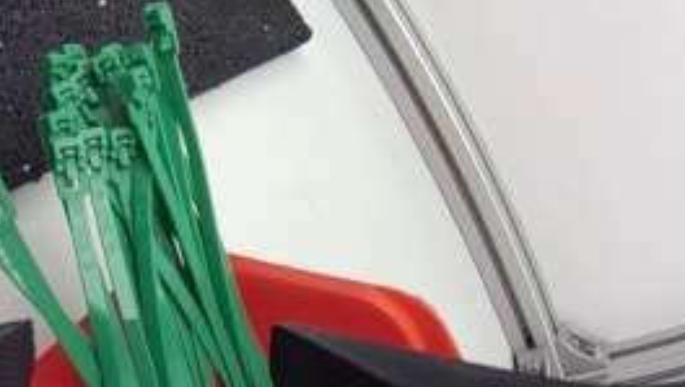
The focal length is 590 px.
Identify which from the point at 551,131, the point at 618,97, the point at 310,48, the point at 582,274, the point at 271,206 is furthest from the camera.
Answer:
the point at 582,274

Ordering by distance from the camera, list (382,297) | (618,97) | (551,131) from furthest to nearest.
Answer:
(551,131) → (618,97) → (382,297)

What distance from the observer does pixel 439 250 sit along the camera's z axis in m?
0.447

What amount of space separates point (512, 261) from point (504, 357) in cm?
8.5

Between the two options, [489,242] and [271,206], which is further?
[489,242]

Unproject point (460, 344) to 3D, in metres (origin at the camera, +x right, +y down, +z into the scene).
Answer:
(0.094, 0.111, 0.433)

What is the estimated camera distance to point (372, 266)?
36.8 centimetres

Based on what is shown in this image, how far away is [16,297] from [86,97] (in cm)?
8.9

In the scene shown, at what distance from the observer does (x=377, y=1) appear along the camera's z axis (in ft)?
1.429

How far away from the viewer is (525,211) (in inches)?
19.72

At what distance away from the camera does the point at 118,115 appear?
15.2 cm

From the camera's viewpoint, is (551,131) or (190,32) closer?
(190,32)

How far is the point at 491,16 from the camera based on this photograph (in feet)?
1.466

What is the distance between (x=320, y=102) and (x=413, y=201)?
0.108 m

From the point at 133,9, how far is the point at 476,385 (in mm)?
248

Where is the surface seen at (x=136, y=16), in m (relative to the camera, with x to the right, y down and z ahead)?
(-0.096, -0.085, 0.261)

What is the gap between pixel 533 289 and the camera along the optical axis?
0.488 metres

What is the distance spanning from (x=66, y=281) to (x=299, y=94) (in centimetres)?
20.2

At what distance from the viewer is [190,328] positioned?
0.526 feet

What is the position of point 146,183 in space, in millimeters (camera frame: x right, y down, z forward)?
(-52, -3, 151)

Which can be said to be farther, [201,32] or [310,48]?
[310,48]

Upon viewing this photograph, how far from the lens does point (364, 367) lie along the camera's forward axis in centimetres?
8.2

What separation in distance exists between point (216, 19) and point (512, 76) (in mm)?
258
